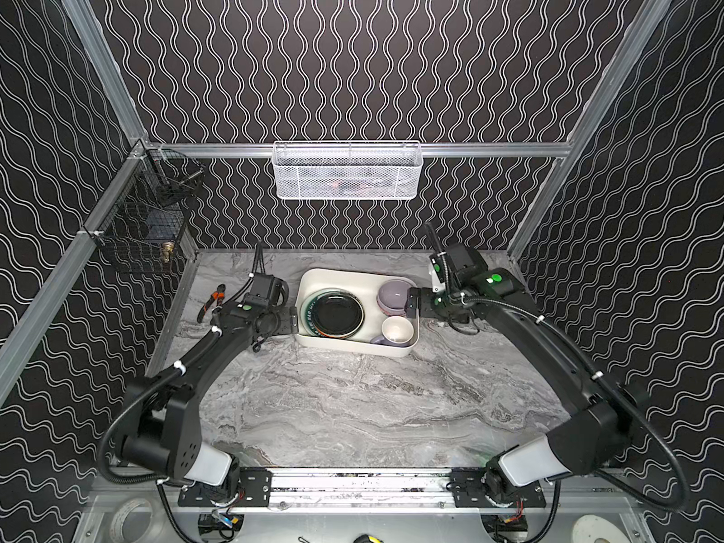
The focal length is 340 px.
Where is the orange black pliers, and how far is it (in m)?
(221, 287), 1.112 m
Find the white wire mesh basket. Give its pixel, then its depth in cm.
(388, 173), 96.3 cm
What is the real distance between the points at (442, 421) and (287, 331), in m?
0.457
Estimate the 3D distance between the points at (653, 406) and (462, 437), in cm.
39.1
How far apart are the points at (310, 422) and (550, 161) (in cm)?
100.3
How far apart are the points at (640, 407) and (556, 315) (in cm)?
67.6
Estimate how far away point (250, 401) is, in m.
0.889
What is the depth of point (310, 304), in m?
1.045
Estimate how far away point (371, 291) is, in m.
1.104
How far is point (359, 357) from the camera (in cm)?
96.4
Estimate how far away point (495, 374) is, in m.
0.935
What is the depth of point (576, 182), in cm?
95.1
